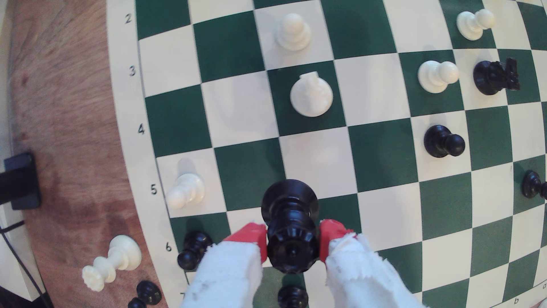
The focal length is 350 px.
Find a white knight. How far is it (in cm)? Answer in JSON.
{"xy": [311, 96], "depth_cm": 14.9}
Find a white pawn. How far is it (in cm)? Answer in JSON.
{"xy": [186, 191], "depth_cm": 17.3}
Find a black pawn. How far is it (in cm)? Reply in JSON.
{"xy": [443, 142], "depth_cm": 17.2}
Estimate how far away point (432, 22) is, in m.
0.17
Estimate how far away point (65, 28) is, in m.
0.18
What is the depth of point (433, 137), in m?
0.18
